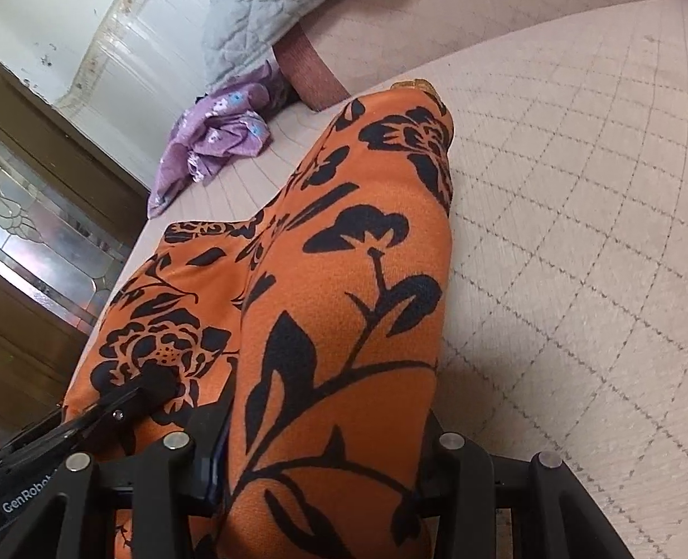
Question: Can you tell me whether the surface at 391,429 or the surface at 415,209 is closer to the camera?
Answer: the surface at 391,429

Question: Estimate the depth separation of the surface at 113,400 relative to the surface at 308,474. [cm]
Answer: approx. 6.2 cm

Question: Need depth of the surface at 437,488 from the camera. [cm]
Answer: approx. 6.8 cm

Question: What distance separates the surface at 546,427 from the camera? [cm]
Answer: approx. 11.3 cm

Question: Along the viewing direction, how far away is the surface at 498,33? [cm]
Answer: approx. 35.8 cm

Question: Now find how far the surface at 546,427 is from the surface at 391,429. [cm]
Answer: approx. 8.9 cm

